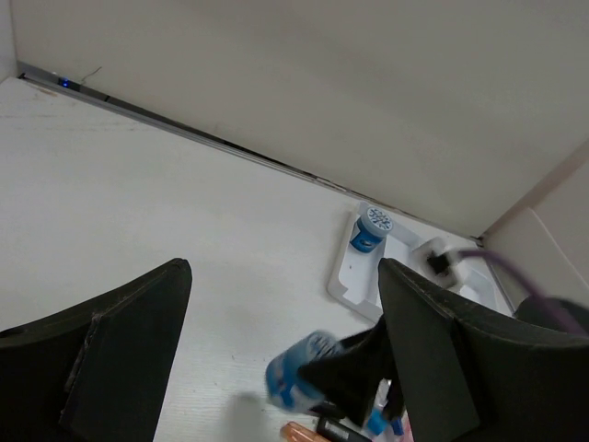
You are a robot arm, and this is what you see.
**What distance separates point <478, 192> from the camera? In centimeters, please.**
roughly 92.3 cm

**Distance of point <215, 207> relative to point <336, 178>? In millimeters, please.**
roughly 340 mm

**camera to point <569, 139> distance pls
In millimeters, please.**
roughly 826 mm

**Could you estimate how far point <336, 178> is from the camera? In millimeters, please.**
roughly 851 mm

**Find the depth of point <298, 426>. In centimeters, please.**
roughly 43.3 cm

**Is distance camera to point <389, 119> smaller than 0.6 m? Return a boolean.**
false

